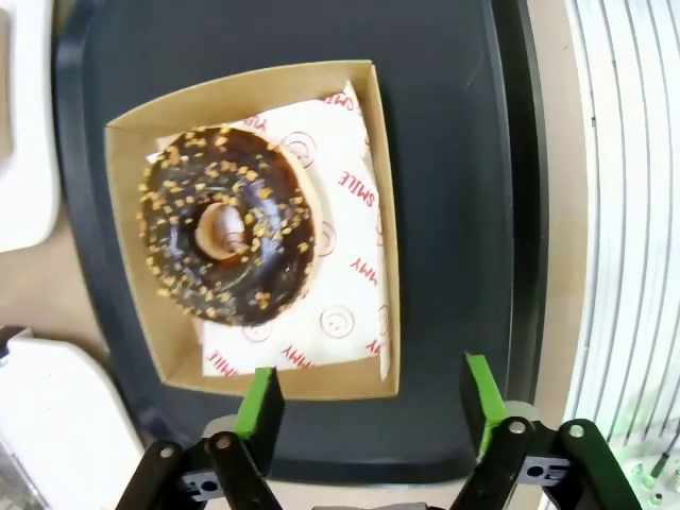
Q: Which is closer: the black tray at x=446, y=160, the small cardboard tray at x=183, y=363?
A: the black tray
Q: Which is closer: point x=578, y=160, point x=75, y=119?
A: point x=578, y=160
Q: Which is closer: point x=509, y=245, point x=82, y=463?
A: point x=509, y=245
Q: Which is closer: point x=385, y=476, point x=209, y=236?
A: point x=209, y=236
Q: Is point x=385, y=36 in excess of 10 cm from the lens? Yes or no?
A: yes
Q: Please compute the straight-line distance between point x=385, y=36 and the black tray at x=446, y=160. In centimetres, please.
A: ~6.7 cm
